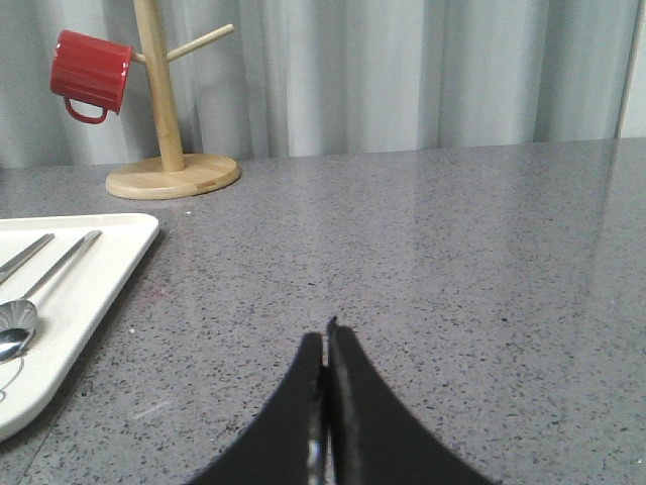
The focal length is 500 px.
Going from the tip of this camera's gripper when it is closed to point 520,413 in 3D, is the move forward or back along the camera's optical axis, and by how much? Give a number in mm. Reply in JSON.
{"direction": "forward", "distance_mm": 113}

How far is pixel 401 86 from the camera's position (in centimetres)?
63.6

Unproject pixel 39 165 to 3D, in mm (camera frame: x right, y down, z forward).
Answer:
(-372, -87, 666)

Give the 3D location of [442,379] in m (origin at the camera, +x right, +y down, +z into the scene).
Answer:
(0.062, 0.075, 0.252)

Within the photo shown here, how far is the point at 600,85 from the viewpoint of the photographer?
64.8 cm

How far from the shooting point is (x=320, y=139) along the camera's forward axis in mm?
655

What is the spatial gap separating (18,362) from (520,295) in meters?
0.300

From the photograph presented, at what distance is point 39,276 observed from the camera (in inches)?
14.58

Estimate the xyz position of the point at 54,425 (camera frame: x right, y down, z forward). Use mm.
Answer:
(-124, 91, 234)

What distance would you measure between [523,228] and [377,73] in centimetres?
30.6

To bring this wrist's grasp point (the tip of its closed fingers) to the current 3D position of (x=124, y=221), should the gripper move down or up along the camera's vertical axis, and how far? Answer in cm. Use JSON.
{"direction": "up", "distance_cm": 4.0}

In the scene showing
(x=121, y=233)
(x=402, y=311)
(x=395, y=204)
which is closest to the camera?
(x=402, y=311)

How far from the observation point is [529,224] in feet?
1.399

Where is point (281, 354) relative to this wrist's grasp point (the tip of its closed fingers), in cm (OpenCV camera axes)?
(-2.4, 3.6, 15.9)

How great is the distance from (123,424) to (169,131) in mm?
390

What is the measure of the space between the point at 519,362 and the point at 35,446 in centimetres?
23.6

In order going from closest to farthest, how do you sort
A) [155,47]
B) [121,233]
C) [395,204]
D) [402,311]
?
[402,311], [121,233], [395,204], [155,47]

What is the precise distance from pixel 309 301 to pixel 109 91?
327 mm

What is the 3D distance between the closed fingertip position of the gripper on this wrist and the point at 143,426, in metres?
0.153

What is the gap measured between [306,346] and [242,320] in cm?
21.3

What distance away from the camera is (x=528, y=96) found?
0.649 m

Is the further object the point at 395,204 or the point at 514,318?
the point at 395,204

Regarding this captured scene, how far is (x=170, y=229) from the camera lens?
1.463 ft

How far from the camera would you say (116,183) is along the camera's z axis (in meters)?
0.540

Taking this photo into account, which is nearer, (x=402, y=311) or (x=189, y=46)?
(x=402, y=311)

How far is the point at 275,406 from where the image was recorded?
81 millimetres

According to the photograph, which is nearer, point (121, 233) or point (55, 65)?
point (121, 233)
